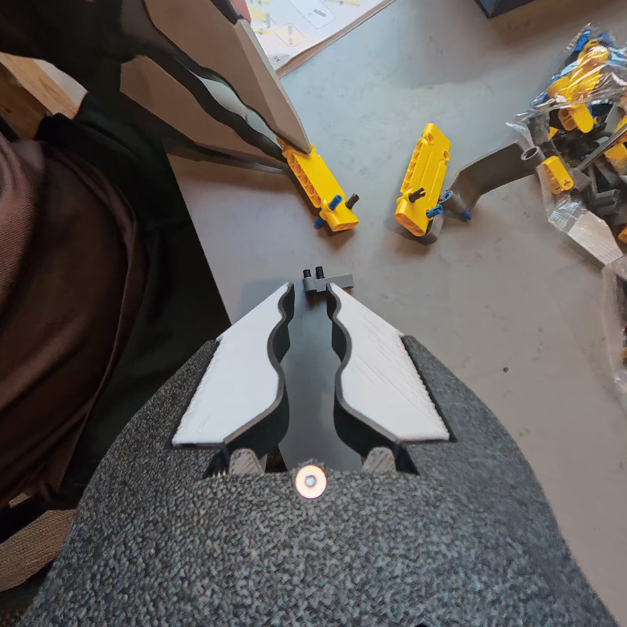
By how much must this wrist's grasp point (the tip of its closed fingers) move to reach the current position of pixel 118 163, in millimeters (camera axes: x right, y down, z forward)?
(-205, -144, 124)

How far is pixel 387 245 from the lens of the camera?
0.567 feet

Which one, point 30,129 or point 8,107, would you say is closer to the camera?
point 8,107

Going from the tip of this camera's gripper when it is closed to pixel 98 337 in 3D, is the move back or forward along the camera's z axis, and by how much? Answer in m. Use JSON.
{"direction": "forward", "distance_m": 0.055}

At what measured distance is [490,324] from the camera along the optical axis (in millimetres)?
164

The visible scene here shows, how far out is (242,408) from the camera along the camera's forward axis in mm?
70

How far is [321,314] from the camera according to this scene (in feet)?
0.55

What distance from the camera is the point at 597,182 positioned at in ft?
0.56

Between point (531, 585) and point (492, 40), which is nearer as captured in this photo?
point (531, 585)

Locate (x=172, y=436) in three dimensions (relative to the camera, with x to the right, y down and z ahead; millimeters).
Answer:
(-34, 30, 63)

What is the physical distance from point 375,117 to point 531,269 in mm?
148

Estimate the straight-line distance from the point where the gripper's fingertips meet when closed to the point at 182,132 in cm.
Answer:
12.1

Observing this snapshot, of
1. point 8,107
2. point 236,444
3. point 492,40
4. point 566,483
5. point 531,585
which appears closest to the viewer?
point 531,585

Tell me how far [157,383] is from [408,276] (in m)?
0.22

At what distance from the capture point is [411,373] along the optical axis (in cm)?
8.2

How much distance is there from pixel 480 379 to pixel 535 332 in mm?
46

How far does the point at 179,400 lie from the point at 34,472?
266 millimetres

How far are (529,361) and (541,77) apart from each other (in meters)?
0.20

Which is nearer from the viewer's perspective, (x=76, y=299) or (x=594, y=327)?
(x=594, y=327)

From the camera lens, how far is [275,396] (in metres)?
0.07

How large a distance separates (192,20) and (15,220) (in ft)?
0.54

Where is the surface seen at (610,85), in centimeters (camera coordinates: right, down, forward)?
(16.9, -13.0, 15.0)

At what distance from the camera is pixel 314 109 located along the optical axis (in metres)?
0.19

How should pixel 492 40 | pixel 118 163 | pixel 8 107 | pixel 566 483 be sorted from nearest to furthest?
1. pixel 566 483
2. pixel 492 40
3. pixel 118 163
4. pixel 8 107

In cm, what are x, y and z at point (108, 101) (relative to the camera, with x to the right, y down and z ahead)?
(-11.6, -12.0, 14.8)

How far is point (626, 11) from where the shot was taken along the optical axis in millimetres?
197

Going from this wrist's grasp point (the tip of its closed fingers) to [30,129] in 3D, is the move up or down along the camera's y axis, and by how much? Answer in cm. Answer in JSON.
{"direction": "up", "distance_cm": 47.8}
